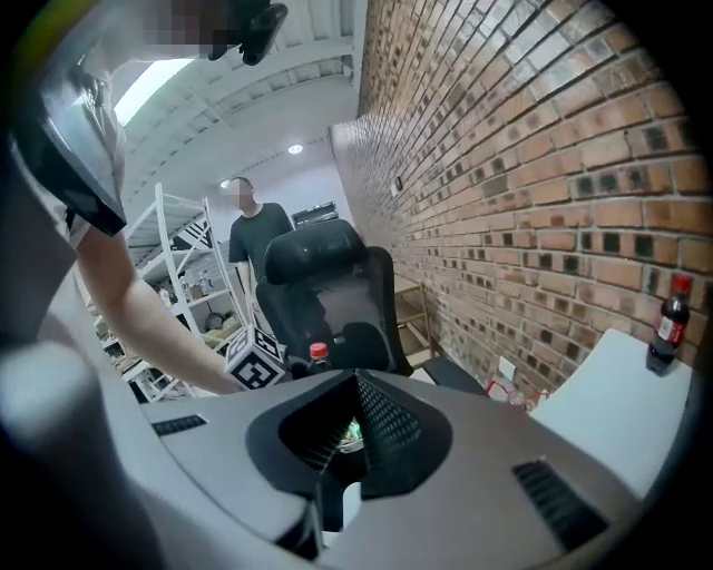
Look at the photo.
> quick check: the spot at pixel x=499, y=210 or the spot at pixel x=476, y=330 closer to cam?
spot at pixel x=499, y=210
> Would you say the spot at pixel x=210, y=236 is behind the spot at pixel x=326, y=275, depth-wise, from the camera's view? Answer yes or no.
Yes.
> Estimate the camera's range to the spot at pixel x=440, y=297. I need it in cm.
105.9
> Can you tell how far the spot at pixel x=390, y=305 is from the camera? I need it in cm.
59.0
> Tell me the distance between the camera and the spot at pixel x=485, y=332. I need it in cm.
65.6
> distance the spot at pixel x=440, y=297 and the spot at pixel x=476, y=330
I need it in cm.
36.2
